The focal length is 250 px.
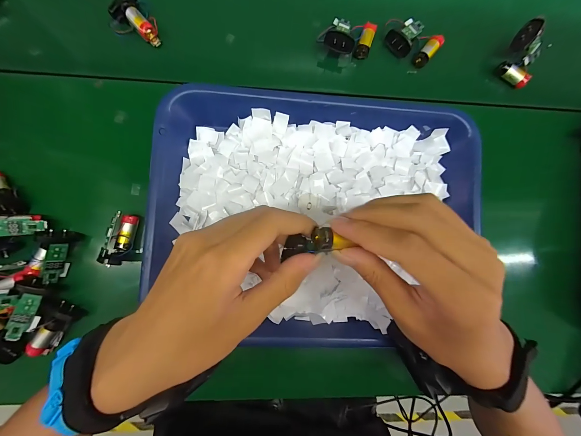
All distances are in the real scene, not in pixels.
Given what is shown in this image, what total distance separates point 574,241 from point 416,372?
0.958 ft

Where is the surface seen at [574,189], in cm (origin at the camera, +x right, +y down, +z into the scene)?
(37.3, -3.7, 32.4)

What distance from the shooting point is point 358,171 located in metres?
0.272

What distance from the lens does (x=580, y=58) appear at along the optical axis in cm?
31.2

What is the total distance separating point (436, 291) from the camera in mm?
126

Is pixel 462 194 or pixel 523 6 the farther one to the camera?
pixel 523 6

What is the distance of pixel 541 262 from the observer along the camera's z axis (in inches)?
13.83

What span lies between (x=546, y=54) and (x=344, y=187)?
0.328 meters

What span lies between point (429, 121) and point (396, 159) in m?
0.054

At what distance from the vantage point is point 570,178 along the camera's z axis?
33.1cm

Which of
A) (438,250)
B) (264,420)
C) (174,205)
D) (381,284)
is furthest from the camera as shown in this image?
(264,420)

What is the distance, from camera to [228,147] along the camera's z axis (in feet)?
0.870

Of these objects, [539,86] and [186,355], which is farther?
[539,86]

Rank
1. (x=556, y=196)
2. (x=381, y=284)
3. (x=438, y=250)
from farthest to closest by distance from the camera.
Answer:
(x=556, y=196), (x=381, y=284), (x=438, y=250)

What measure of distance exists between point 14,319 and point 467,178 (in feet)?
1.532

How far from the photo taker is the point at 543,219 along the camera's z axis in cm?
36.6

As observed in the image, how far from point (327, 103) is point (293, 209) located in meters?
0.114

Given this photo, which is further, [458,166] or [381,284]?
[458,166]

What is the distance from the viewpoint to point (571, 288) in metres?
0.313

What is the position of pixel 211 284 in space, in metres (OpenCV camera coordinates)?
(-0.041, 0.034, 0.127)

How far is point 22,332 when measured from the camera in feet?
0.750

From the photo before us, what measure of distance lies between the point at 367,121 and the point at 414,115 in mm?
49

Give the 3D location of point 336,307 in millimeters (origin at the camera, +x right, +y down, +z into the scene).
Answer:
(47, 92, 253)
